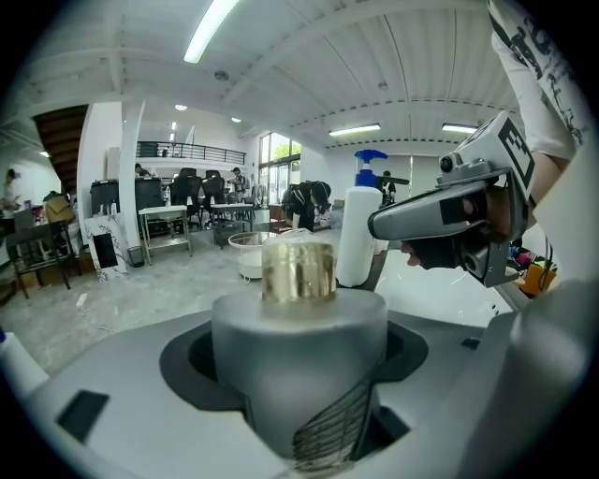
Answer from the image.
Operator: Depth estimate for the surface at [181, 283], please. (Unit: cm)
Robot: 142 centimetres
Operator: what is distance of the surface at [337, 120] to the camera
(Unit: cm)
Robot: 305 centimetres
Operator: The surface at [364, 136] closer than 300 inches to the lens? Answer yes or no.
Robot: Yes
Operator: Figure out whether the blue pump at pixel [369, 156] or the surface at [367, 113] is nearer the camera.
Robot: The blue pump at pixel [369, 156]
